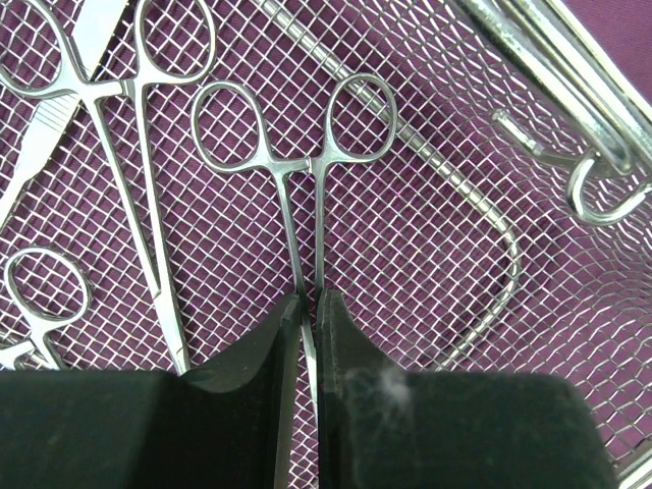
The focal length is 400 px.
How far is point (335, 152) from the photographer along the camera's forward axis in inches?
5.25

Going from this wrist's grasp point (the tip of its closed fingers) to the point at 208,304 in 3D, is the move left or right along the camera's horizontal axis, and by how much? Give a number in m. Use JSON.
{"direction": "left", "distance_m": 0.039}

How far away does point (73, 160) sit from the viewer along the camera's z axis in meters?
0.135

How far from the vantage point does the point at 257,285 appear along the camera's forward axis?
0.150 m

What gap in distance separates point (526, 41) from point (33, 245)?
159mm

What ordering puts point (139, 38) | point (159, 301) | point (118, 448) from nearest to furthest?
1. point (118, 448)
2. point (139, 38)
3. point (159, 301)

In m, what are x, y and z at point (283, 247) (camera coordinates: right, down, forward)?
(-0.017, -0.001, 0.145)

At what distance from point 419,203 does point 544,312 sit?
69 mm

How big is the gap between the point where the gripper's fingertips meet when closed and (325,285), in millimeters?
8

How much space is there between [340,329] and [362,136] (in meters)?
0.069

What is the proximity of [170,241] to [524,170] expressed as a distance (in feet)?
0.416

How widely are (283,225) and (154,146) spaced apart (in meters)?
0.051

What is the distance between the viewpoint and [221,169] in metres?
0.134

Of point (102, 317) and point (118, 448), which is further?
point (102, 317)

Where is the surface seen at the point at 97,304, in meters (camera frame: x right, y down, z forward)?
(-0.088, 0.021, 0.150)

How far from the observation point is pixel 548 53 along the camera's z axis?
70 mm

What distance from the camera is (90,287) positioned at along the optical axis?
143 mm

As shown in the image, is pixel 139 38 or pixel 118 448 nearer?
pixel 118 448

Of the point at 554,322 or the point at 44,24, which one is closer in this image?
the point at 44,24

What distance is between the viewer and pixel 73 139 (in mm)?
131

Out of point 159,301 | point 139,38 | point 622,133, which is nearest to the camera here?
point 622,133

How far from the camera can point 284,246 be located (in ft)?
0.474

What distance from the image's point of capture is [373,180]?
0.459 ft

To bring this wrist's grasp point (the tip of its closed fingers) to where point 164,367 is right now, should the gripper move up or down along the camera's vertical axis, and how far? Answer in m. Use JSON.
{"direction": "down", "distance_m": 0.029}

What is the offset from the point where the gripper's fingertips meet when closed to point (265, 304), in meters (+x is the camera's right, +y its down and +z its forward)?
(-0.017, 0.002, 0.003)

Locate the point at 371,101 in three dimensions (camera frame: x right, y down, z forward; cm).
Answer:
(1.4, -4.9, 13.2)

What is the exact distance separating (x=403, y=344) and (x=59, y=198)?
0.451 feet
